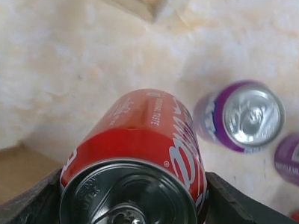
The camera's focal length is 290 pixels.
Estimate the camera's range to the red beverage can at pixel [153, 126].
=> 12.7 cm.
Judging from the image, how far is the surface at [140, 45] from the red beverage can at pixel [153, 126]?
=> 24.9 cm.
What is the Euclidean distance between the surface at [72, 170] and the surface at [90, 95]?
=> 25.2 cm.
